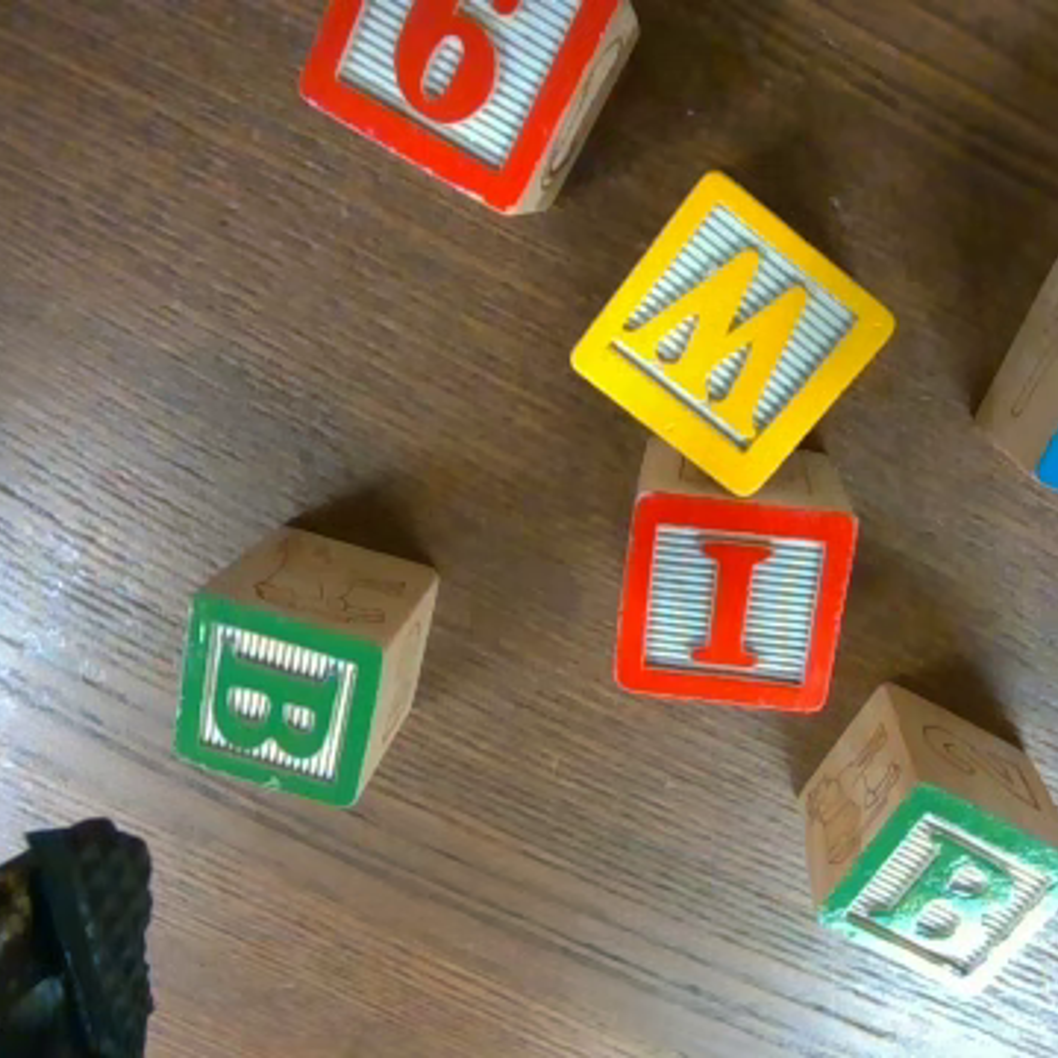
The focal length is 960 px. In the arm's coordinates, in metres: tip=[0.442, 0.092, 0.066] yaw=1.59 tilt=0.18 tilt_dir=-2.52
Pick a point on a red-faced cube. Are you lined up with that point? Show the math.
Red-faced cube: at (739, 574)
Going straight down, the gripper lands at: (642, 678)
Error right in the image ≈ 0.013 m
Error up in the image ≈ 0.017 m
Image right, in the arm's axes = (cos(yaw), sin(yaw)) = (cos(1.59), sin(1.59)) = (-0.019, 1.000)
Image up, in the arm's axes = (-sin(yaw), cos(yaw)) = (-1.000, -0.019)
Move = error right × image right + error up × image up = 0.013 × (-0.019, 1.000) + 0.017 × (-1.000, -0.019) = (-0.017, 0.013) m
Target = tip + move = (0.442, 0.092) + (-0.017, 0.013) = (0.425, 0.105) m
Length of the move = √((-0.017)² + 0.013²) = 0.021 m
Lined up (within 0.02 m)? 0.021 ≥ 0.02, so no
